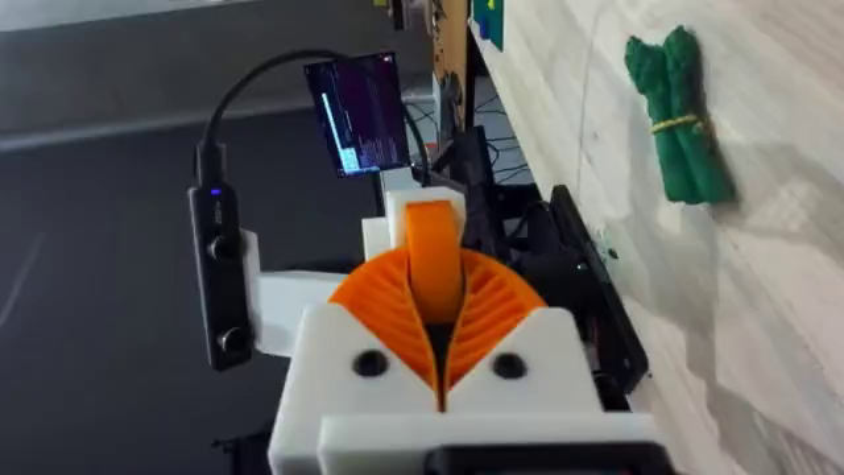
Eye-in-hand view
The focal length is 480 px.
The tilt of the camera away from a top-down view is 87°.
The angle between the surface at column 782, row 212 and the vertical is 90°.
